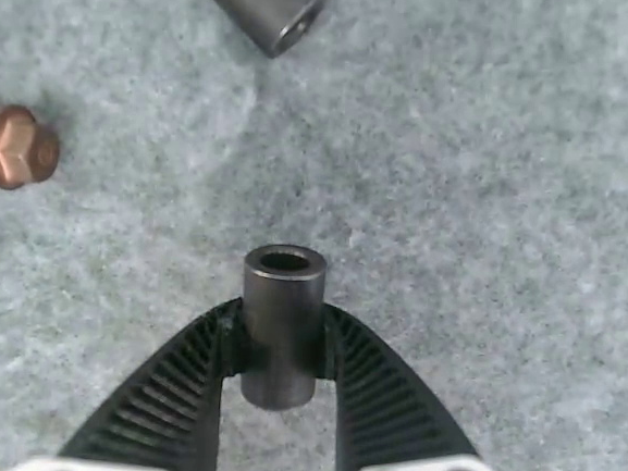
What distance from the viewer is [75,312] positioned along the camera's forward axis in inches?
5.32

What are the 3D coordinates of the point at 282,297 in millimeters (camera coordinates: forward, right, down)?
(107, -7, 14)

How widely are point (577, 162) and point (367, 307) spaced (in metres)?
0.068

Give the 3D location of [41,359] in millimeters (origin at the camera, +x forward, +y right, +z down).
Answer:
(137, -76, 35)

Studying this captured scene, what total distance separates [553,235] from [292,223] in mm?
71

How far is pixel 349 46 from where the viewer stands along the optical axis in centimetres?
12.6

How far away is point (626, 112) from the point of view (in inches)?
5.10

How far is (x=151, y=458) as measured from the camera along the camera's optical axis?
7.9 centimetres

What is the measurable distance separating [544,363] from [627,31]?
0.300 ft

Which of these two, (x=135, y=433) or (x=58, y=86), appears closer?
(x=135, y=433)

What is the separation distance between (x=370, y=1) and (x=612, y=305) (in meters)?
0.105

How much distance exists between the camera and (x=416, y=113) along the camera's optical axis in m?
0.129

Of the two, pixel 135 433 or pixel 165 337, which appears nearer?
pixel 135 433

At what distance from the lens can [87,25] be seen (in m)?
0.124

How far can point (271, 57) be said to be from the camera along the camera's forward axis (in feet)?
0.387

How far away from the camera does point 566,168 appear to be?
131 millimetres

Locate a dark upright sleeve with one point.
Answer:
(283, 334)
